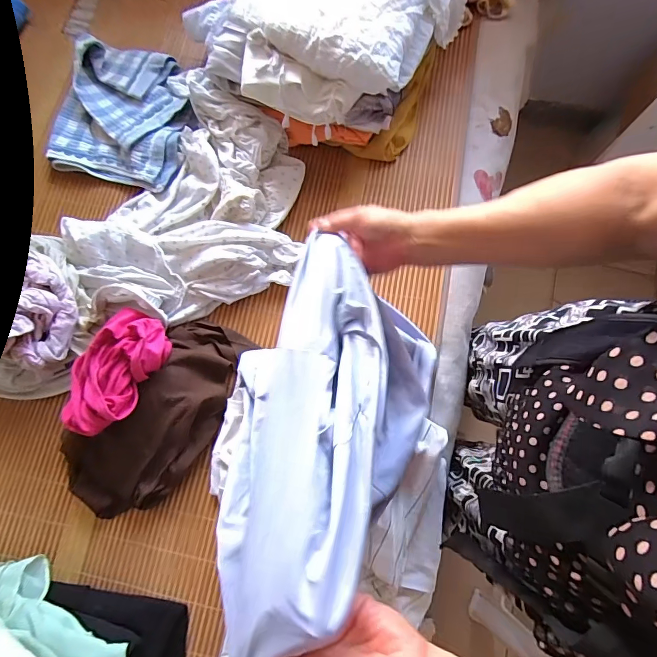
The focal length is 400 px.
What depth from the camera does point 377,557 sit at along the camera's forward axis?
505 mm

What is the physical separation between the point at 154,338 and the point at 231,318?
0.121 metres

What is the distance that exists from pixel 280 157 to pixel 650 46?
3.101 ft

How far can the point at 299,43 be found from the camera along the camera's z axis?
577 mm

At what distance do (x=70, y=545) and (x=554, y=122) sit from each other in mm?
1559

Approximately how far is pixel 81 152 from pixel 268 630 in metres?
0.797

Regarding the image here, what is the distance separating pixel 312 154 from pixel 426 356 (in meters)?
0.422

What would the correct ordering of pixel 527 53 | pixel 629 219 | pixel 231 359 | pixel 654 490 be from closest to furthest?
pixel 654 490 < pixel 629 219 < pixel 231 359 < pixel 527 53

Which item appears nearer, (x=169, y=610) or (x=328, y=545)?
(x=328, y=545)

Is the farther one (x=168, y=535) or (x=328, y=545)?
(x=168, y=535)

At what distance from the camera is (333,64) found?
58.3 centimetres

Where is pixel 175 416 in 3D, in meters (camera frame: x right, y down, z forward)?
(-0.218, 0.126, 0.565)

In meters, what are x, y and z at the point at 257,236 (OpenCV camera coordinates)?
(-0.113, -0.146, 0.636)

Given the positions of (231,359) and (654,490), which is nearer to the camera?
(654,490)

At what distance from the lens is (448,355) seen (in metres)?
0.621

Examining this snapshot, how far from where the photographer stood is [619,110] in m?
1.133

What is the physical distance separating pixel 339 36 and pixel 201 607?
0.825 metres

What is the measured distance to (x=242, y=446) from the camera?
0.486 meters

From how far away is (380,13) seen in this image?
0.577 metres

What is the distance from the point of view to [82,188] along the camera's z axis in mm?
718

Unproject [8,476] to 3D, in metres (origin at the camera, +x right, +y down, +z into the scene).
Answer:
(-0.486, 0.225, 0.604)

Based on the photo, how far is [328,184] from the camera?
71.5 centimetres

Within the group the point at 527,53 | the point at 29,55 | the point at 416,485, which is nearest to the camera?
the point at 416,485
